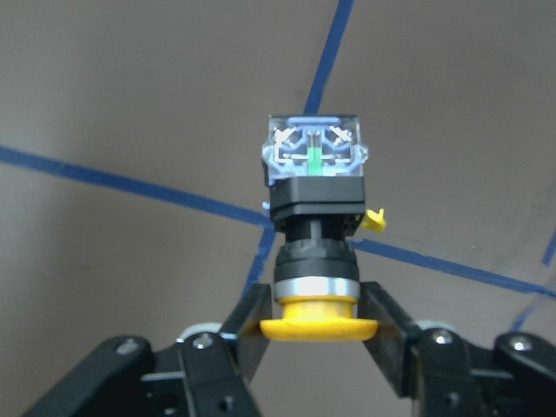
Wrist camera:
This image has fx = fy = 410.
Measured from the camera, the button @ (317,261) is 12.9 cm away.
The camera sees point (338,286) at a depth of 12.8 cm.
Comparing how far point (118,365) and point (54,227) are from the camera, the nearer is point (118,365).
